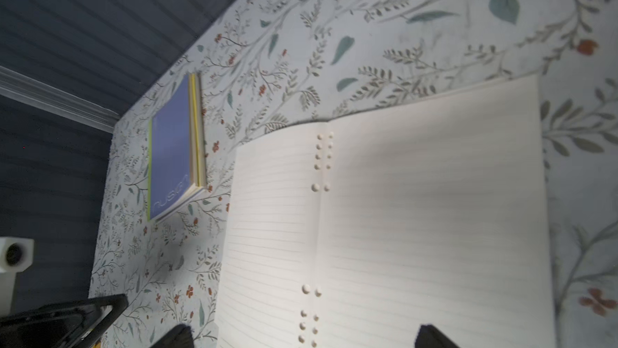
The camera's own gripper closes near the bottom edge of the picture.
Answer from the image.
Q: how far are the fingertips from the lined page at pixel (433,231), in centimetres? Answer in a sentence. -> The lined page at pixel (433,231) sits 11.6 cm from the gripper's fingertips.
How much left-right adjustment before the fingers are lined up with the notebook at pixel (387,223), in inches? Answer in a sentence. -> I need to move sideways to line up with the notebook at pixel (387,223), and the move is 2.4 in right.
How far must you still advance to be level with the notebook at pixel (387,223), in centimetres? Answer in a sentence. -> The along-axis distance from the fingertips to the notebook at pixel (387,223) works out to 9.4 cm.
